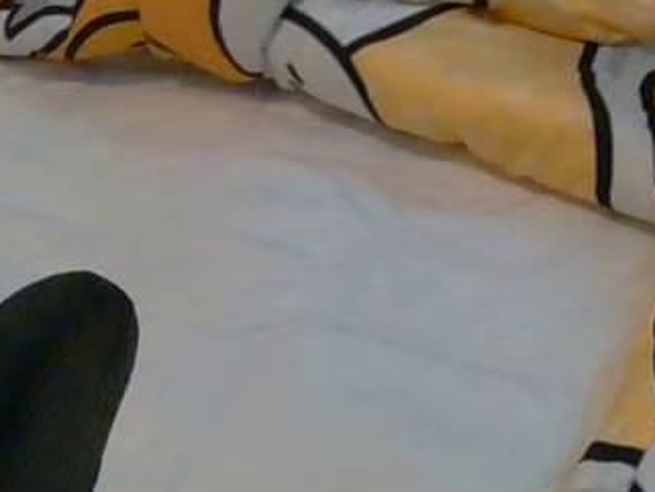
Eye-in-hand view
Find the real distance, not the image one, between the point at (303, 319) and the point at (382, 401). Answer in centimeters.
4.9

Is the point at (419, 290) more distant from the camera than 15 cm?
yep

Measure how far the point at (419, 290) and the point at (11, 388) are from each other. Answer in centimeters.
24.0

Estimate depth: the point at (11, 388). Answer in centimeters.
7.2

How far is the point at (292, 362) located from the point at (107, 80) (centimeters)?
23.9

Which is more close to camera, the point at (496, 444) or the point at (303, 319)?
point at (496, 444)

